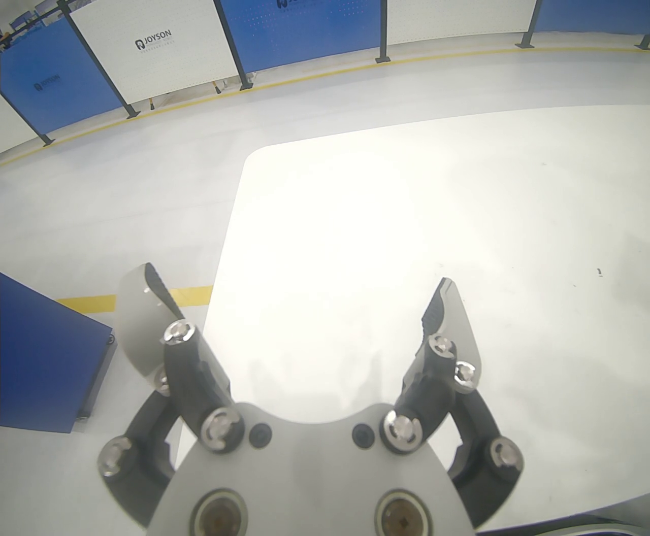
the surface at (221, 125) camera range (centimeters)	225
foreground pick, the surface at (325, 326) vs the surface at (66, 65)	surface at (325, 326)
direct distance the surface at (69, 159)–the surface at (515, 490) (centimeters)	409
depth of the surface at (71, 36) (centimeters)	210
the surface at (515, 490) distance from lens (centimeters)	18
the surface at (69, 159) distance to camera (centimeters)	258
